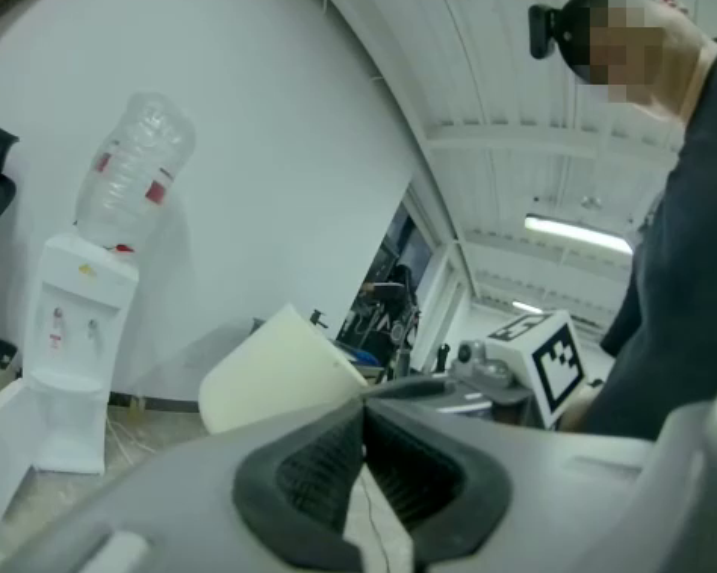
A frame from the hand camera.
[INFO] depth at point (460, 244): 355.1 cm
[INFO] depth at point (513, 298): 422.1 cm
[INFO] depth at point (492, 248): 312.4 cm
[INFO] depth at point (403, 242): 288.0 cm
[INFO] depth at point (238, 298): 118.2 cm
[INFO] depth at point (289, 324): 13.4 cm
